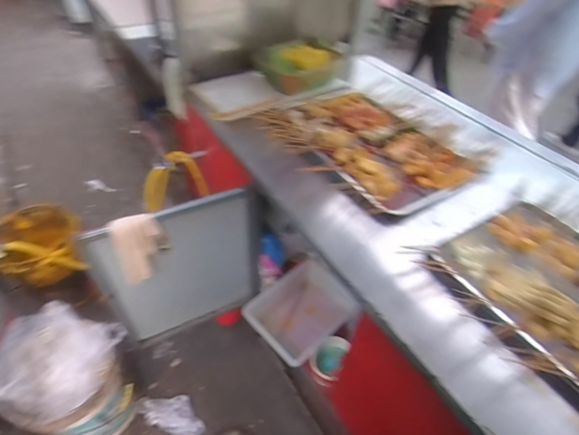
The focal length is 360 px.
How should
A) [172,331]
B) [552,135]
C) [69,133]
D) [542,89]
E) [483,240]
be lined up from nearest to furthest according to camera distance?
[483,240] → [172,331] → [542,89] → [552,135] → [69,133]

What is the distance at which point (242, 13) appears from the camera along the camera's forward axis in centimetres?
151.1

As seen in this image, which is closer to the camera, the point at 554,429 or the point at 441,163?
the point at 554,429

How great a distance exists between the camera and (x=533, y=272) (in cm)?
74.8

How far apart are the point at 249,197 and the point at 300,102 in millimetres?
397

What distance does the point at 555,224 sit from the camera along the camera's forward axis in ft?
2.70

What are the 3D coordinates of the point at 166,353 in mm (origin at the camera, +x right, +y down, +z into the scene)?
(-476, 525, 1380)

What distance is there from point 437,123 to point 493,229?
0.40m

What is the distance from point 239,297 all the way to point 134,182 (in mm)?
1145

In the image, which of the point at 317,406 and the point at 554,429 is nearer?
the point at 554,429

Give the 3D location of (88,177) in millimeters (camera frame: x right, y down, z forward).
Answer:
(-1183, -238, 2109)

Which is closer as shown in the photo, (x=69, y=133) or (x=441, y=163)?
(x=441, y=163)

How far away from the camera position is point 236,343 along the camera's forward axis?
1372 mm

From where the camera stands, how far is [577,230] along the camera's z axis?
2.673ft

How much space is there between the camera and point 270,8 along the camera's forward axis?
57.24 inches

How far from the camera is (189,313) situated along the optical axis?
1267mm

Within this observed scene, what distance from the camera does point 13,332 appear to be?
3.475ft

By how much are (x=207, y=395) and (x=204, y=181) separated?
0.76 m

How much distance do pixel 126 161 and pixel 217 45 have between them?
3.169 feet

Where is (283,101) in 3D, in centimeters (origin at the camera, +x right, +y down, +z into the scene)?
(-2.1, -39.5, 122.3)

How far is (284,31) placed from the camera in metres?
1.50

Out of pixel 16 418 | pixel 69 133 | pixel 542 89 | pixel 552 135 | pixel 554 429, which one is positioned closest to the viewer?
pixel 554 429

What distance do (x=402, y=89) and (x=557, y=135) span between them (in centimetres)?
147.4
